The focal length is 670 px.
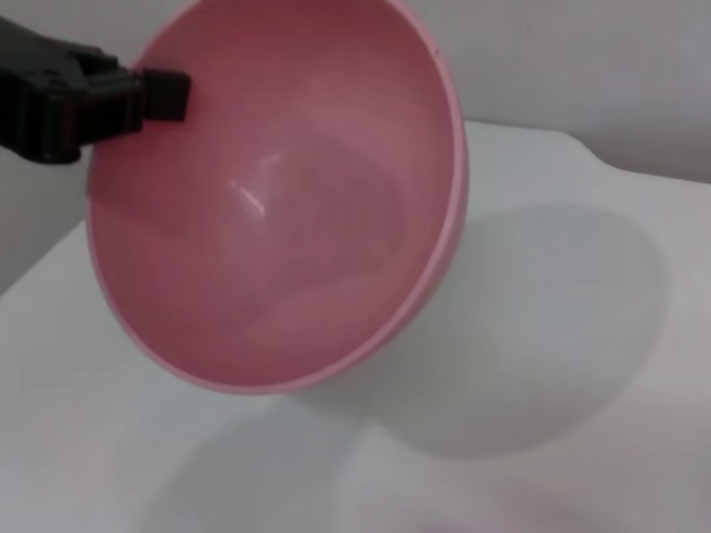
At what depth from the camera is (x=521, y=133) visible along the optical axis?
0.44 meters

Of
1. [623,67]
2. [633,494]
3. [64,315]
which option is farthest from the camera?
[64,315]

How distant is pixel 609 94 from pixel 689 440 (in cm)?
20.4

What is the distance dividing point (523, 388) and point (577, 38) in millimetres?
194

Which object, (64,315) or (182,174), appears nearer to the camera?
(182,174)

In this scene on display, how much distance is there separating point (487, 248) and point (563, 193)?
0.06 m

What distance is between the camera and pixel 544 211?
38.6 cm

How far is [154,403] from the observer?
0.41m

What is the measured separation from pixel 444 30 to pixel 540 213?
0.13 meters

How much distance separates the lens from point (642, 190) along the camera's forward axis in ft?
1.20

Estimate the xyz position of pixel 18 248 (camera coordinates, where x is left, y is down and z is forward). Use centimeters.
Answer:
(36.6, -2.1, 72.2)

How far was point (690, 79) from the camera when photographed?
0.35 metres

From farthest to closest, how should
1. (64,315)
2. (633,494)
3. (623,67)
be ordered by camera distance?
(64,315) → (623,67) → (633,494)

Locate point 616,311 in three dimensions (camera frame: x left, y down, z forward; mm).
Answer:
(-120, 21, 322)

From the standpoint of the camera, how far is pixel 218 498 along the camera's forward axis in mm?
342

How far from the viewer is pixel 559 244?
0.36 meters

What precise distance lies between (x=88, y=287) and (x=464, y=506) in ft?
1.21

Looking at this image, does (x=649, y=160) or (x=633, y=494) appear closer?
(x=633, y=494)

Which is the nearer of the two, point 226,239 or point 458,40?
point 226,239

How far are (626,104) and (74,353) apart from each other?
39.4cm

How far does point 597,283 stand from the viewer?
1.105ft

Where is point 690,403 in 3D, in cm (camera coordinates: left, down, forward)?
(-13.4, 5.6, 27.8)

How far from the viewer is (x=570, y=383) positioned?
0.31 m
